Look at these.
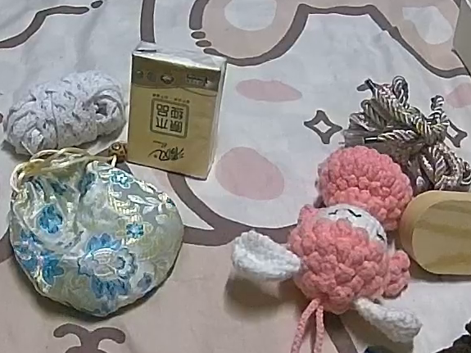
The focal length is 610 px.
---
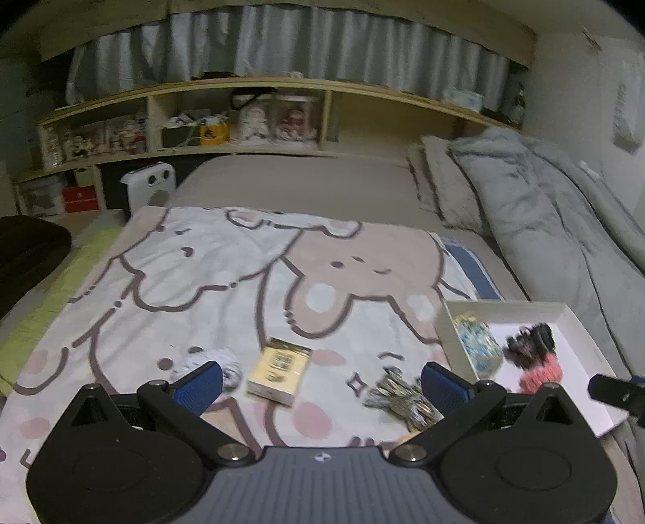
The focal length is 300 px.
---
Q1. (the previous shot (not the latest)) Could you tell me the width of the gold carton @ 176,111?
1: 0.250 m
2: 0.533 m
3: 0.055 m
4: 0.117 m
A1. 3

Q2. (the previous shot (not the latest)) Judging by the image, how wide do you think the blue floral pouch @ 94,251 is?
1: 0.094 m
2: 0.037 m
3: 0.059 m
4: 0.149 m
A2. 1

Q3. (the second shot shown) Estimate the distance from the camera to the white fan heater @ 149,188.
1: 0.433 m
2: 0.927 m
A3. 2

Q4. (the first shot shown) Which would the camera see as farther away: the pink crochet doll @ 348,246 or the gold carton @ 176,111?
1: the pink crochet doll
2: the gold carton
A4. 2

